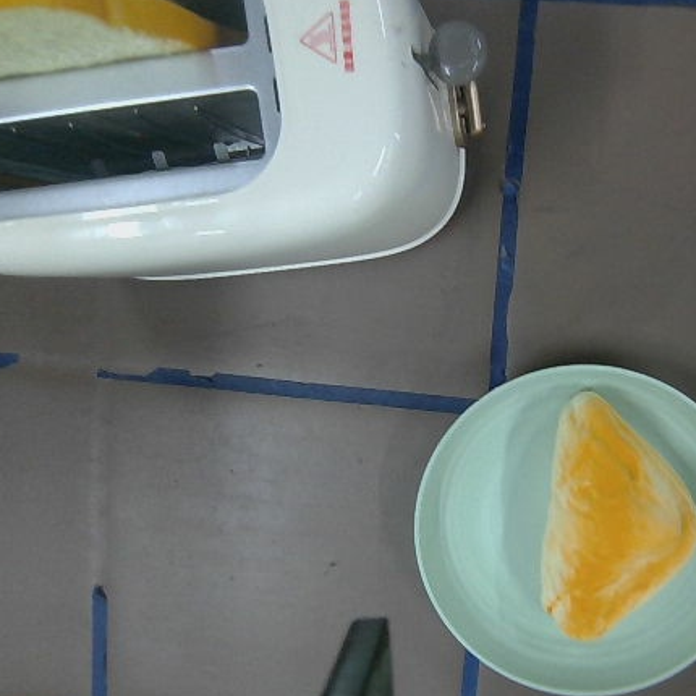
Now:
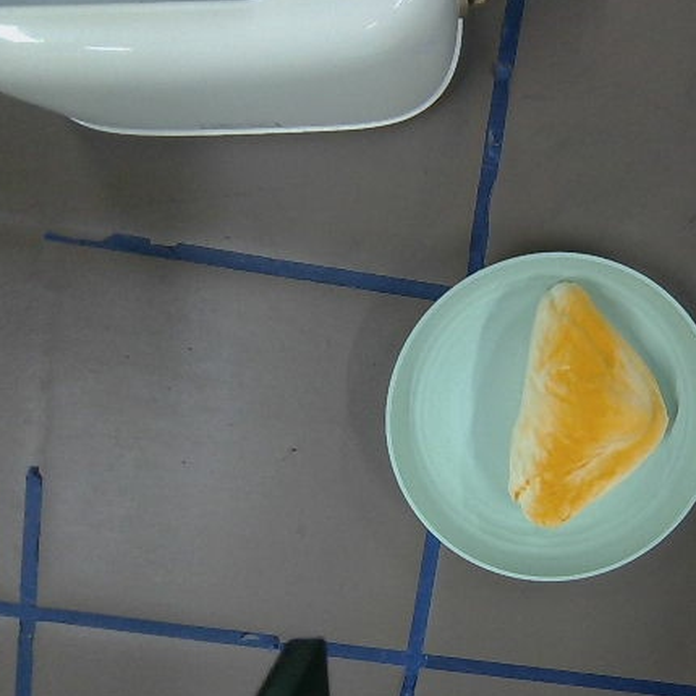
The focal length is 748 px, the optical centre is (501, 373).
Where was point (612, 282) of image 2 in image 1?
[634, 389]
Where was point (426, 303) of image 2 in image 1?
[450, 417]
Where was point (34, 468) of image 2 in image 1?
[99, 588]
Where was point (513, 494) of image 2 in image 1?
[546, 609]
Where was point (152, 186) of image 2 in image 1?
[190, 323]
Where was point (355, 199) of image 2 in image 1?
[376, 322]
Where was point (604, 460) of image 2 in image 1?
[634, 574]
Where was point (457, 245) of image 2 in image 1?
[477, 359]
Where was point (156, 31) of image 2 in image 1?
[148, 228]
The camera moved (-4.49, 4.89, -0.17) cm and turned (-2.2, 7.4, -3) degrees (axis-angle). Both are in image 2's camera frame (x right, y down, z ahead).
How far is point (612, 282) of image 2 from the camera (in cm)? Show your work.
In image 1: (634, 389)
Lens distortion: small
Without the rotation = (634, 389) rotated by (2.2, -7.4, 3) degrees = (536, 365)
Parallax in y = 365 − 282 = 83 px
Pixels from centre = 365 − 373 = -8 px
Depth = (focal length × move down − pixels from centre × move ahead) / parallax = (748 × 4.89 − (-8) × (-0.17)) / 83 = (3657.72 − 1.36) / 83 = 3656.36 / 83 = 44.1 cm
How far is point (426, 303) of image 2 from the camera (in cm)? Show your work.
In image 1: (450, 417)
Lens distortion: small
Without the rotation = (450, 417) rotated by (2.2, -7.4, 3) degrees = (350, 383)
Parallax in y = 383 − 303 = 80 px
Pixels from centre = 383 − 373 = 10 px
Depth = (focal length × move down − pixels from centre × move ahead) / parallax = (748 × 4.89 − 10 × (-0.17)) / 80 = (3657.72 − (-1.7)) / 80 = 3659.42 / 80 = 45.7 cm
